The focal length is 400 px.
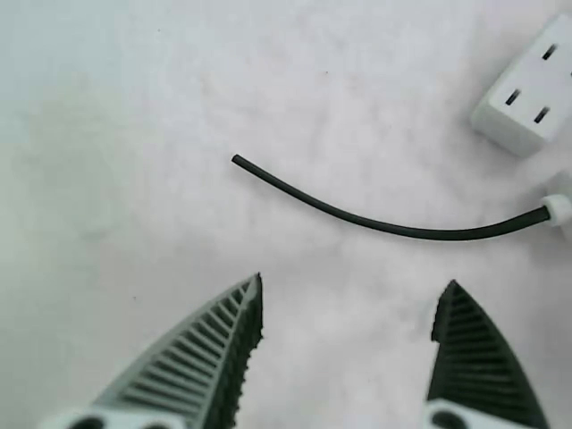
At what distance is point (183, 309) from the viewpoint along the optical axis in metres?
0.17

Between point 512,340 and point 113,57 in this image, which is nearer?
point 512,340

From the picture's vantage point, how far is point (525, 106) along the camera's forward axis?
0.15 m

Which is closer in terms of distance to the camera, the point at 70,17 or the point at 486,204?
the point at 486,204

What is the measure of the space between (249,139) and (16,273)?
12.1 cm

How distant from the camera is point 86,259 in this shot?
17.8 cm

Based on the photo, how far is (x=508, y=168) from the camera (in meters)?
0.16

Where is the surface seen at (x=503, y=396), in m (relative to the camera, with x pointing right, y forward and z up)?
(0.041, 0.076, -0.034)

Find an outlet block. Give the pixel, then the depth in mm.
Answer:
(528,90), 154 mm

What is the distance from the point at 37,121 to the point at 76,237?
60 mm

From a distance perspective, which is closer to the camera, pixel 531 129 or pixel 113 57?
pixel 531 129

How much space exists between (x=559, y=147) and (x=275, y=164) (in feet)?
0.37

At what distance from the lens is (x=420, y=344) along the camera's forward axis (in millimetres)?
157

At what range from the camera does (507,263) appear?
0.517 ft

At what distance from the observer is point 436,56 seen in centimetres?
17.2

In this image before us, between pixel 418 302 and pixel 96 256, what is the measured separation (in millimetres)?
137

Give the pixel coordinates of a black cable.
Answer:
(358, 219)

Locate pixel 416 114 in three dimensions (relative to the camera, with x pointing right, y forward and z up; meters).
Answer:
(0.054, 0.169, 0.042)

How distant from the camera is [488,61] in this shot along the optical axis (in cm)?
16.9
